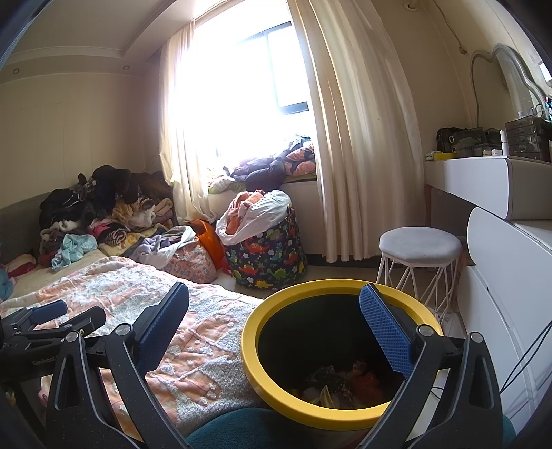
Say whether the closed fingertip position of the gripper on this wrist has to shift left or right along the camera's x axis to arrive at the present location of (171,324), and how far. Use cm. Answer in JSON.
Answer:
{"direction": "left", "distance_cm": 5.3}

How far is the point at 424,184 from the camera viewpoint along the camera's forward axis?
1.015 meters

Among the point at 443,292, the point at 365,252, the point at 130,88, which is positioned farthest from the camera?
the point at 130,88

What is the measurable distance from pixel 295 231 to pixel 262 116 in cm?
156.8

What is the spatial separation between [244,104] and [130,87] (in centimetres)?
173.2

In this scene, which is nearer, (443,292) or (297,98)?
(443,292)

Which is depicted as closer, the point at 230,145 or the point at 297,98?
the point at 297,98

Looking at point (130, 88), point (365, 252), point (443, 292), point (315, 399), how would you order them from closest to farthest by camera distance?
point (315, 399), point (443, 292), point (365, 252), point (130, 88)

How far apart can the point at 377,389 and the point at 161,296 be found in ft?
1.582

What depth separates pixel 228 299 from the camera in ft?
1.317

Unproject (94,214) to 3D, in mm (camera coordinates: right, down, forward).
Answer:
(-1470, -101, 1255)

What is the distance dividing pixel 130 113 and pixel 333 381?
3241 mm

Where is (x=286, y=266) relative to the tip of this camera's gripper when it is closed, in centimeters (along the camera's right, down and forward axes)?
(7.1, 20.1, 114.0)

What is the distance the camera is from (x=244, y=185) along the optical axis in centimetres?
169.5

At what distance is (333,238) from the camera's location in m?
1.288

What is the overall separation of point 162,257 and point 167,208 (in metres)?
0.694

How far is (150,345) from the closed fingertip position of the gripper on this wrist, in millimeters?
83

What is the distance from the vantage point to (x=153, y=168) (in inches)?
81.00

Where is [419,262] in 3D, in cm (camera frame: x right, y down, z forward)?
(46.7, 11.6, 55.9)

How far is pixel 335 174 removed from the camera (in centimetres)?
119.2

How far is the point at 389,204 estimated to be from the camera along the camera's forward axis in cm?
113.5

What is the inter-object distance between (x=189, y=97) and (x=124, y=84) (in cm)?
150.0

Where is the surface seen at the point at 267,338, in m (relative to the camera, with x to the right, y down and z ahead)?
(-0.010, 0.158, 0.270)

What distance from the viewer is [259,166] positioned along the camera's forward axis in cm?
161.2

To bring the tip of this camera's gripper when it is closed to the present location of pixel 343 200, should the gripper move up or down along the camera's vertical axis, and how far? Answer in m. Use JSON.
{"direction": "up", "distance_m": 0.195}

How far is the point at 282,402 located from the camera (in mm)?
137

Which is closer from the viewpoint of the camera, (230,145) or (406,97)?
(406,97)
